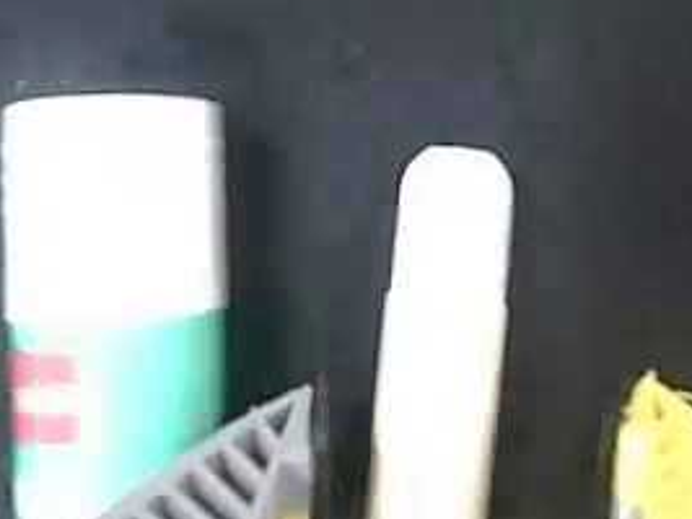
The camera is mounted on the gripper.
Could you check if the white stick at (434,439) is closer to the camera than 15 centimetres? yes
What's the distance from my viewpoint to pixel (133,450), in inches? 4.6 inches
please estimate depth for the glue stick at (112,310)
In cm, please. 11.5 centimetres
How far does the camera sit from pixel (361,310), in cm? 12.7 centimetres
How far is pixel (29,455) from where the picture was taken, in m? 0.119 metres
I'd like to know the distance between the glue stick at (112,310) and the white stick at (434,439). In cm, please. 3.5 centimetres
